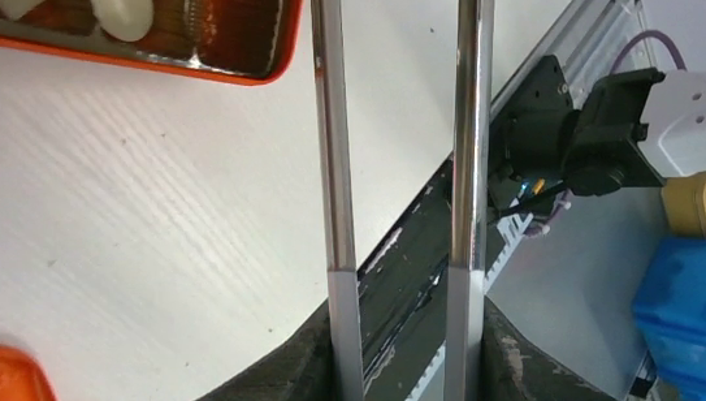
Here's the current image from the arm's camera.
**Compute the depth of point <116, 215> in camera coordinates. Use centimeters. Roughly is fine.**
about 31 cm

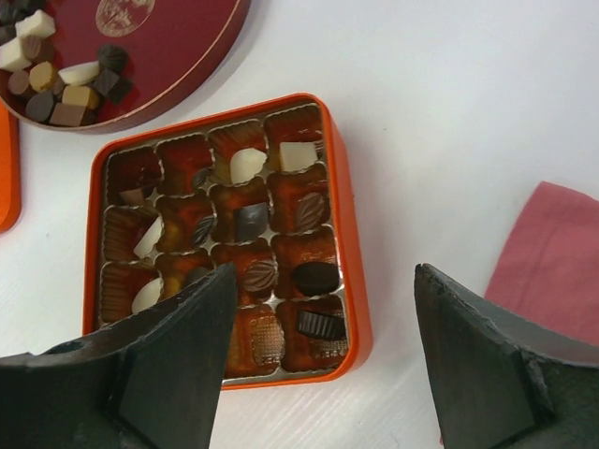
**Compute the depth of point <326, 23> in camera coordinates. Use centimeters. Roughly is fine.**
about 35 cm

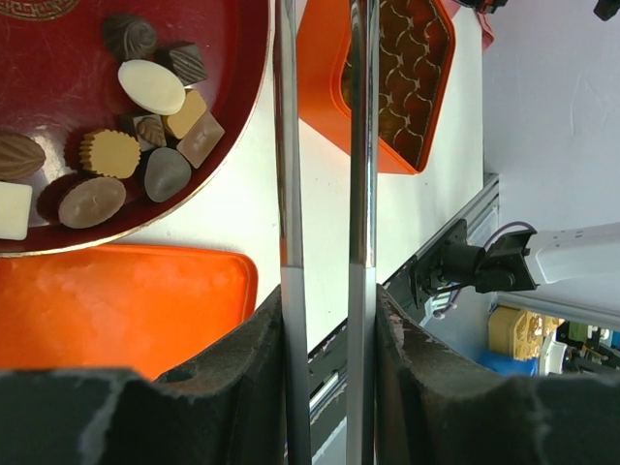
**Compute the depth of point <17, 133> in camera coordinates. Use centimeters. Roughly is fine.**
about 22 cm

